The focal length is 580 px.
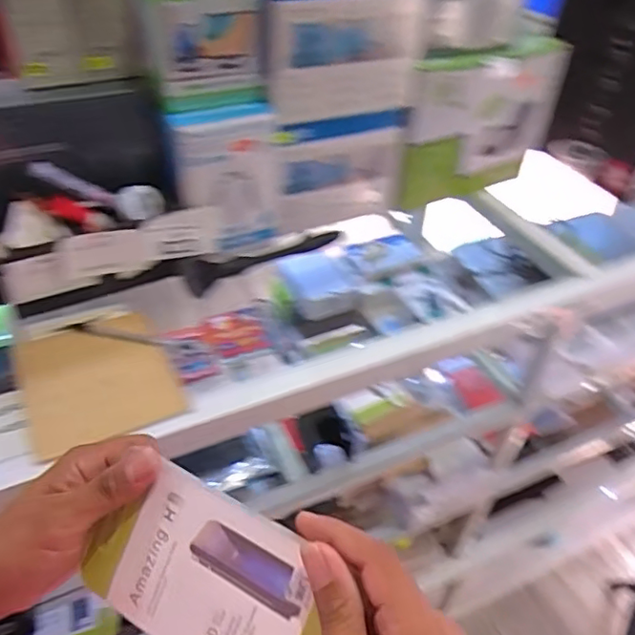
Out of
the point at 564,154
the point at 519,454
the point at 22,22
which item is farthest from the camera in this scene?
the point at 519,454

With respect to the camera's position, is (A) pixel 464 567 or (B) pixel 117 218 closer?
(B) pixel 117 218

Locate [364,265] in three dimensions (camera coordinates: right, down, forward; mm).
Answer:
(81, -91, 1018)

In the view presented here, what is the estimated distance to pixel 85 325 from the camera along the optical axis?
60.9 cm

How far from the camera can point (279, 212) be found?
0.721 m

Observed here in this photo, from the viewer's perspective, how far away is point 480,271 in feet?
3.511

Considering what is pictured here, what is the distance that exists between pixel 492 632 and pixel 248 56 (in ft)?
4.731

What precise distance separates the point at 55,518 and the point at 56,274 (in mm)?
339

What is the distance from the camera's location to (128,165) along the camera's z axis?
31.13 inches

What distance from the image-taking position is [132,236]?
0.614 metres

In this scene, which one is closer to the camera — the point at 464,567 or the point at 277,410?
the point at 277,410

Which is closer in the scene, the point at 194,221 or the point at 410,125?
the point at 194,221

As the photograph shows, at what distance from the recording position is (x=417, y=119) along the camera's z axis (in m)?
0.733

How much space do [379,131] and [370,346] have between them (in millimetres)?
281

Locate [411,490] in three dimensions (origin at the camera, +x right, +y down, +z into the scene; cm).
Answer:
(16.1, 29.7, 102.0)

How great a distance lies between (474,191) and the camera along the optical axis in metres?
0.868

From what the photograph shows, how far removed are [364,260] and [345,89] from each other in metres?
0.398

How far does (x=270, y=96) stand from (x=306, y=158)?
93 mm

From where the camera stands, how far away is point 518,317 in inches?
27.18

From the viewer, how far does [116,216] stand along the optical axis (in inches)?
24.40

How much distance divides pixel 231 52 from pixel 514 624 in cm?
154.2

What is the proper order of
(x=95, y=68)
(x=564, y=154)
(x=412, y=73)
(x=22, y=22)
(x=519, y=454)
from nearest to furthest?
(x=22, y=22) → (x=95, y=68) → (x=412, y=73) → (x=564, y=154) → (x=519, y=454)

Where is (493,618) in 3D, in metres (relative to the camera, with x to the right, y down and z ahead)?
(0.435, 0.743, 1.475)
